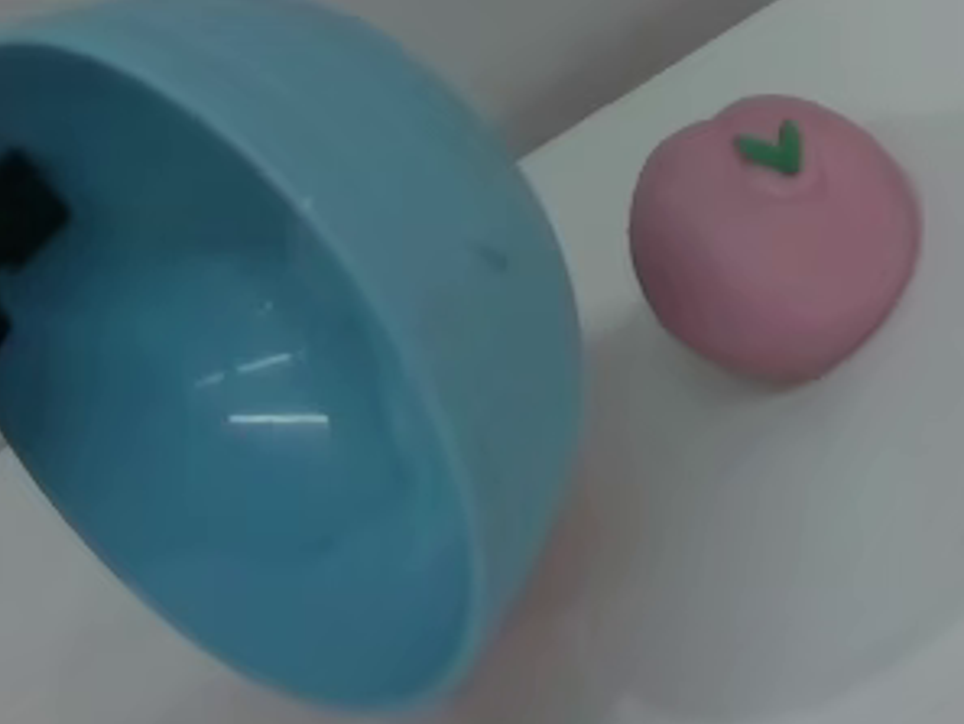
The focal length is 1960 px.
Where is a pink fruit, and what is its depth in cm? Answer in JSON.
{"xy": [774, 232], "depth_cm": 44.8}
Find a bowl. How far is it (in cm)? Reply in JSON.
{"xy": [284, 378], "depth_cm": 47.4}
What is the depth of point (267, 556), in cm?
46.1
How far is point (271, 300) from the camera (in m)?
0.474
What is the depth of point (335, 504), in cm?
46.2
